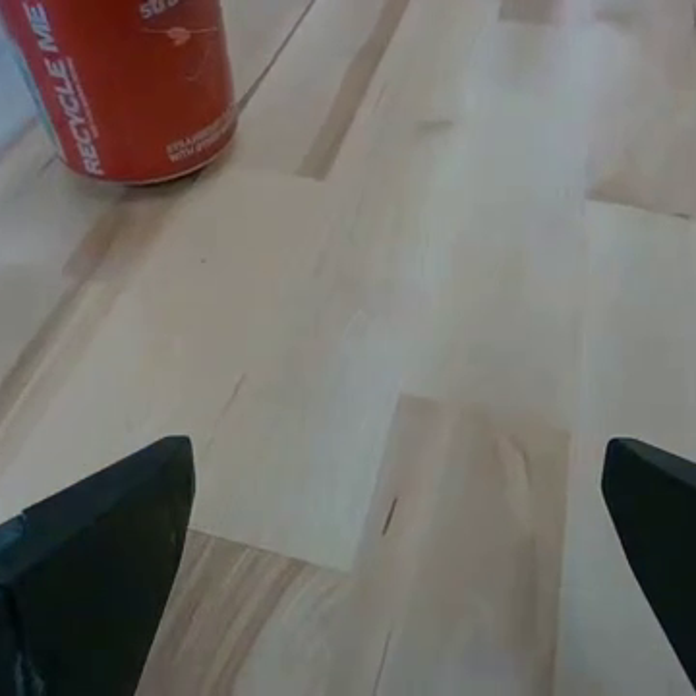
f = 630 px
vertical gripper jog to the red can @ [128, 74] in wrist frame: up 7.0 cm
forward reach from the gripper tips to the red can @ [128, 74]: 9.9 cm
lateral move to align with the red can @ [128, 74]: left 7.3 cm
